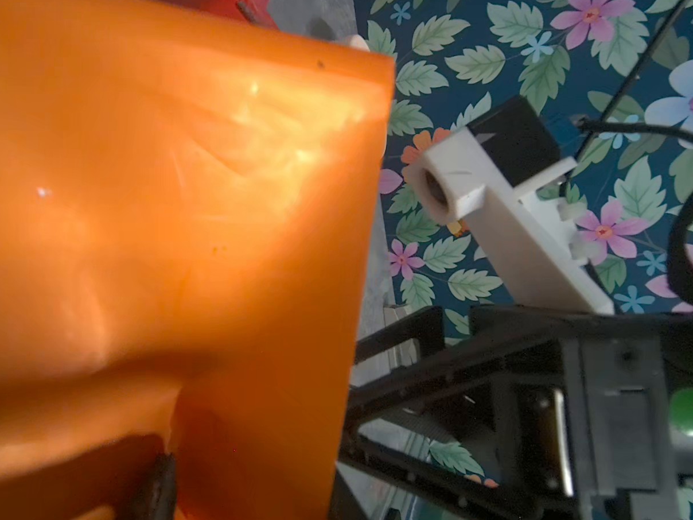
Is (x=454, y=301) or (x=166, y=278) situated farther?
(x=454, y=301)

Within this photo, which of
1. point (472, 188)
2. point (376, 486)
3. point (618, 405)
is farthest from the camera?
point (376, 486)

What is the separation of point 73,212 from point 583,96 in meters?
0.604

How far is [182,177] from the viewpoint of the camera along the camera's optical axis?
5.8cm

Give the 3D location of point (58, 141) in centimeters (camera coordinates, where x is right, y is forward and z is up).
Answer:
(-4.1, 4.7, 1.6)

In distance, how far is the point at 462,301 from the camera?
53.9 cm

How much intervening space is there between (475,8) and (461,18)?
0.017m

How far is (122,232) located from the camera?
0.058 m

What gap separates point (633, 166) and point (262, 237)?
1.896ft

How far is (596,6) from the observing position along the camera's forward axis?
520 mm

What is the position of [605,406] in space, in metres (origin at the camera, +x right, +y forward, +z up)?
(0.068, 0.130, -0.038)

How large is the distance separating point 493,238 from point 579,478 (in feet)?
0.256

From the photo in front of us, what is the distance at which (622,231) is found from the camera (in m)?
0.553

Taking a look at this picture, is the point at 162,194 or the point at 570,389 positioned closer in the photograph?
the point at 162,194

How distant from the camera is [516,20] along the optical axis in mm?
541

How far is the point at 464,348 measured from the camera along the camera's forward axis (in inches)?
5.77

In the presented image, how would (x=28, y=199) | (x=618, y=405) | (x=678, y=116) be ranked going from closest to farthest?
(x=28, y=199) → (x=618, y=405) → (x=678, y=116)

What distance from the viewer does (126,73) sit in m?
0.048

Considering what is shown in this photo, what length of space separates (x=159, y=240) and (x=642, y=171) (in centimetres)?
59.6

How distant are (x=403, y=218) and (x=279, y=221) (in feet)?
1.566

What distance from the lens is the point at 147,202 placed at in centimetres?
5.7

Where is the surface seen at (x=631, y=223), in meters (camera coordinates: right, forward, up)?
(0.315, 0.549, 0.040)

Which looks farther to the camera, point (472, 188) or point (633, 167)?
point (633, 167)
